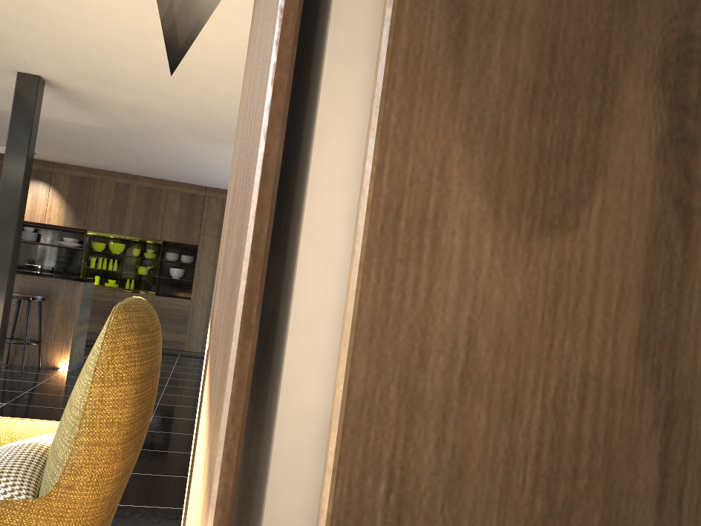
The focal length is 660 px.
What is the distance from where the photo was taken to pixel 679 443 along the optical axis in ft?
1.38

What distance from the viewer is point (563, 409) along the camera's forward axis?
0.41m

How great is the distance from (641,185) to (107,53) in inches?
195

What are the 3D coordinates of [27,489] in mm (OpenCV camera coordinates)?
(-721, 506, 1469)

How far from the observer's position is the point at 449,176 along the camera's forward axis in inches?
15.5

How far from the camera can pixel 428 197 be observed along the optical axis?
15.4 inches

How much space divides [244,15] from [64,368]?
5.13m

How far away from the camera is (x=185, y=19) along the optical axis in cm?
477

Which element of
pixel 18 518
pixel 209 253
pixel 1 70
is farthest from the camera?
pixel 209 253

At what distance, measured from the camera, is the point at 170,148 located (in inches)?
310

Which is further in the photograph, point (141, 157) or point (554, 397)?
point (141, 157)

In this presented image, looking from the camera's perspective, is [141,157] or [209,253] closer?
[141,157]

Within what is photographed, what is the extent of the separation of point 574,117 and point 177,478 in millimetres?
3878

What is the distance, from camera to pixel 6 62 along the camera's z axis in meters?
5.30

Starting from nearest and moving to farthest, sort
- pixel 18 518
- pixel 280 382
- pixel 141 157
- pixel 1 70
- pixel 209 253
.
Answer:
pixel 280 382 → pixel 18 518 → pixel 1 70 → pixel 141 157 → pixel 209 253

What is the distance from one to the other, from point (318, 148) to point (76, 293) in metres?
7.68

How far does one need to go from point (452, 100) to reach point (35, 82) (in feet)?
19.5

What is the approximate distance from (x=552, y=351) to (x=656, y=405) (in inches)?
3.2

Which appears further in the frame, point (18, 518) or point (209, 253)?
point (209, 253)

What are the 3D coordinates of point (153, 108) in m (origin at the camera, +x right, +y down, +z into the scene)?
(-1.82, -1.43, 6.11)

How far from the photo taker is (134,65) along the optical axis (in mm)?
4947

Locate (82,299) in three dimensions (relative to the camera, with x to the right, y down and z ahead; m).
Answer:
(-2.97, 0.40, 7.32)

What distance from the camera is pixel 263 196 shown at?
0.39 meters
